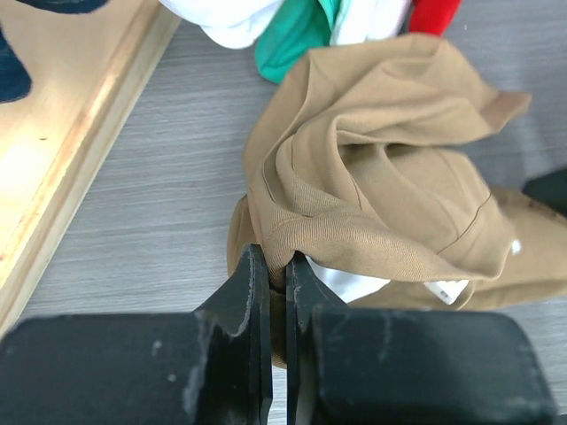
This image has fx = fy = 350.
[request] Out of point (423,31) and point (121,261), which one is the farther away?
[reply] point (121,261)
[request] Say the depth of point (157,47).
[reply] about 38.2 cm
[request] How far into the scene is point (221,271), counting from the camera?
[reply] about 37.4 cm
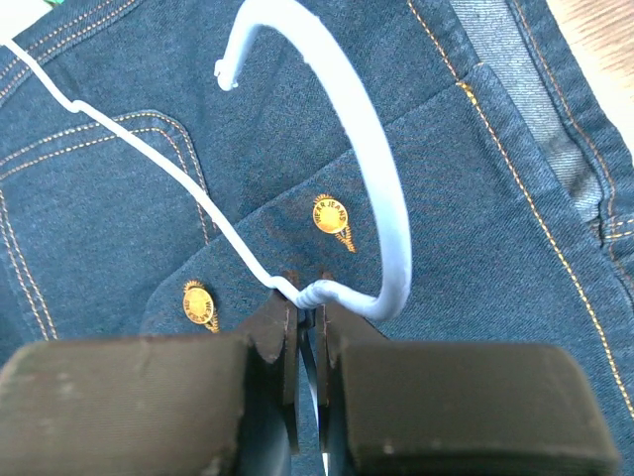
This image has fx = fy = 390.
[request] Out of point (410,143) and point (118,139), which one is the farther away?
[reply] point (118,139)
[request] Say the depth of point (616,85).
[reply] about 16.1 cm
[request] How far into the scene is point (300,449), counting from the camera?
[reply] about 18.8 cm
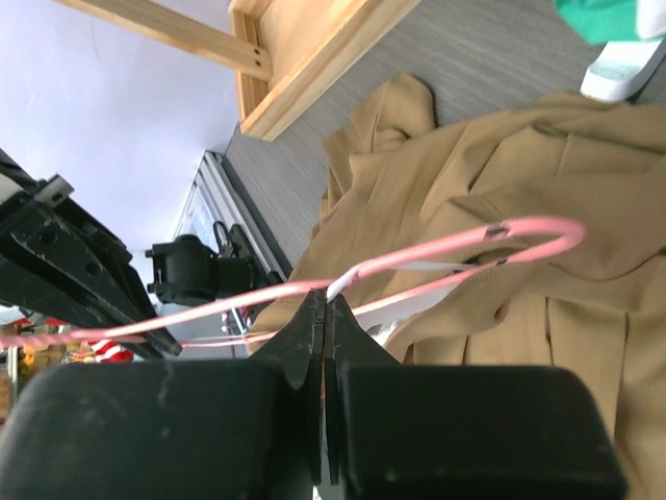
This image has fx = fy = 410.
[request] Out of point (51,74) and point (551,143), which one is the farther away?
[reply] point (51,74)
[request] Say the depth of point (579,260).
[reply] about 22.7 cm
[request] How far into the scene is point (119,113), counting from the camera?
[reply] about 67.5 cm
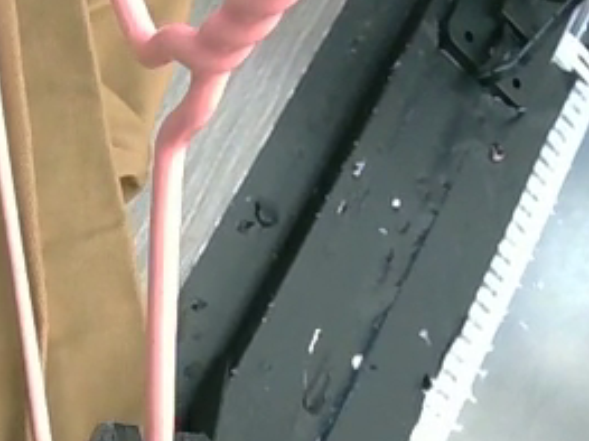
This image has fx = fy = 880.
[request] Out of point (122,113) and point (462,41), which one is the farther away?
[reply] point (462,41)
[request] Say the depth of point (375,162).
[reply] about 47.2 cm
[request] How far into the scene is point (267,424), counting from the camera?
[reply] about 41.3 cm
